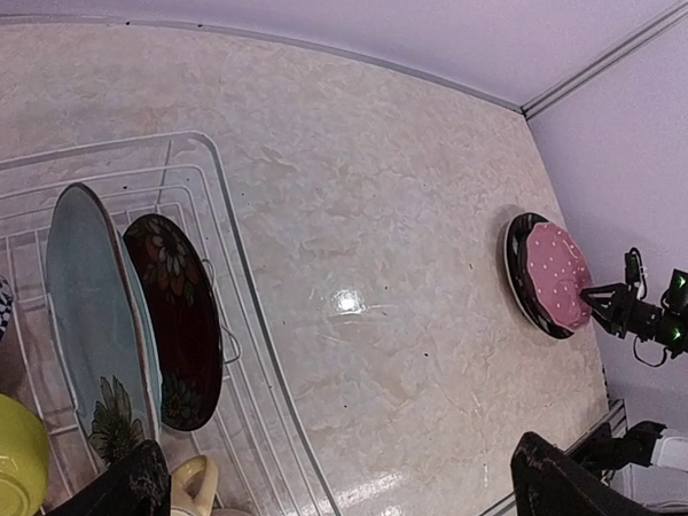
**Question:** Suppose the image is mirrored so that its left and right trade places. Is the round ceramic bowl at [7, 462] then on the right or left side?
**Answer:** right

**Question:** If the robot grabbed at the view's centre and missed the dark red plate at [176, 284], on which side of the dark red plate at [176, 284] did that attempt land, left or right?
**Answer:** right

